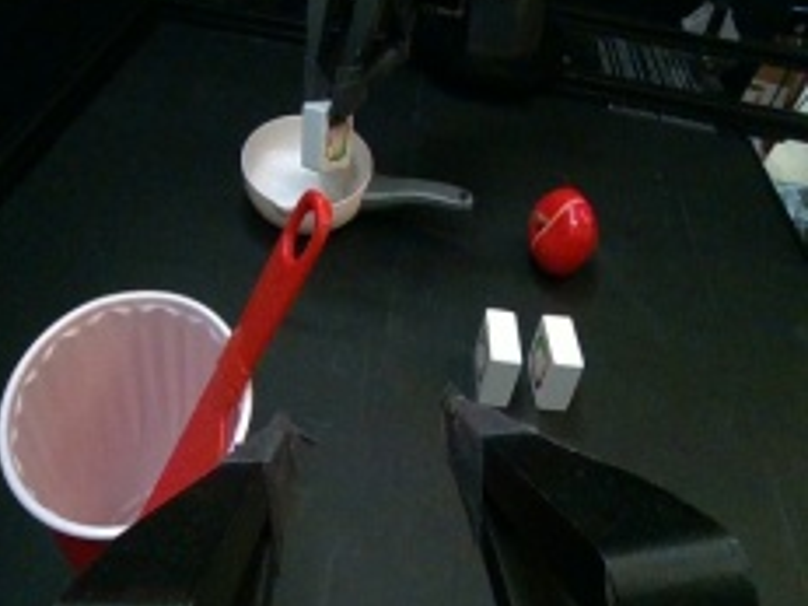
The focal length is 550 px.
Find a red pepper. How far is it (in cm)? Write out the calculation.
Location: (561, 229)
Opposite edges: (529, 231), (596, 231)
Apparent size = 596 - 529 = 67 px
Physical size: about 5.3 cm
Distance = focal length * physical size / apparent size = 550 * 5.3 / 67 = 43.5 cm
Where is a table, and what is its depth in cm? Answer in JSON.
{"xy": [701, 348], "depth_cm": 45.0}
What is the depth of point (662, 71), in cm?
73.6
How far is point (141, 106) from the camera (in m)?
0.587
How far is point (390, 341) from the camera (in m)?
0.430
